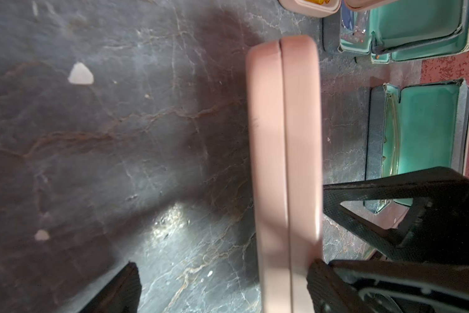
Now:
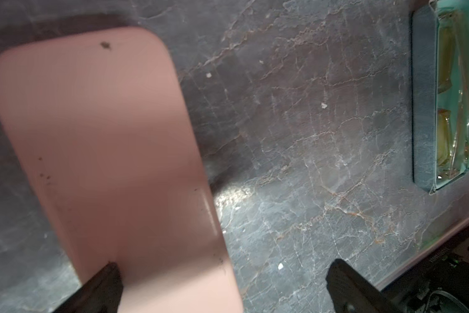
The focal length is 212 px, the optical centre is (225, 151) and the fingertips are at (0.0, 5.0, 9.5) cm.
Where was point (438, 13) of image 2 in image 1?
[386, 93]
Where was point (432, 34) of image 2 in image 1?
[383, 105]
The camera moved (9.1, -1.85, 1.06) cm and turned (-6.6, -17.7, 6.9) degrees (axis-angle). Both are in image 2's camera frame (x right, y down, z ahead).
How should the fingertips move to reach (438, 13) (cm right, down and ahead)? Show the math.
In image 1: (386, 93)
Lens distortion: small
Without the rotation = (386, 93) rotated by (6.6, 17.7, -6.9) degrees = (527, 3)
Parallax in x = 527 − 438 = 89 px
Pixels from centre = 527 − 225 = 302 px
Depth = (focal length × move right − pixels from centre × move ahead) / parallax = (212 × 9.1 − 302 × 1.06) / 89 = (1929.2 − 320.12) / 89 = 1609.08 / 89 = 18.1 cm
Right of the camera ≈ 18.3 cm
Down from the camera ≈ -11.1 cm
Offset = (right, down, depth) − fingertips = (18.3, -11.1, 18.1) − (0.0, 5.0, 9.5) = (18.3, -16.1, 8.6) cm
Between the fingers? no
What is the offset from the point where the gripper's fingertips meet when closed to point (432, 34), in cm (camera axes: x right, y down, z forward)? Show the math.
In image 1: (383, 105)
Lens distortion: small
Without the rotation = (383, 105) rotated by (6.6, 17.7, -6.9) degrees = (521, 23)
Parallax in x = 521 − 432 = 89 px
Pixels from centre = 521 − 225 = 296 px
Depth = (focal length × move right − pixels from centre × move ahead) / parallax = (212 × 9.1 − 296 × 1.06) / 89 = (1929.2 − 313.76) / 89 = 1615.44 / 89 = 18.2 cm
Right of the camera ≈ 17.9 cm
Down from the camera ≈ -9.5 cm
Offset = (right, down, depth) − fingertips = (17.9, -9.5, 18.2) − (0.0, 5.0, 9.5) = (17.9, -14.5, 8.7) cm
Between the fingers? no
